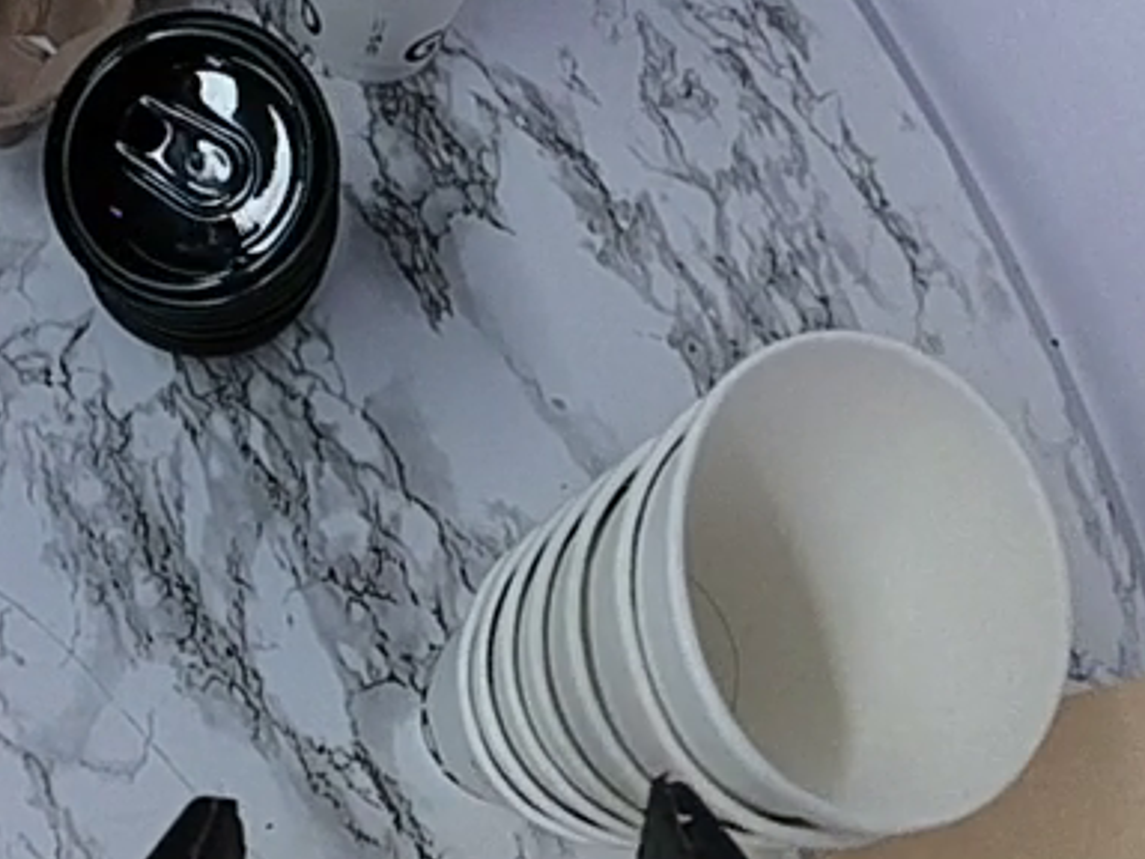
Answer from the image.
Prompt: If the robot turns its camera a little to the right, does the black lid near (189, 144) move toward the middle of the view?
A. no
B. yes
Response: A

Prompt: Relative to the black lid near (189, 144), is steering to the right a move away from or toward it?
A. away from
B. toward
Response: A

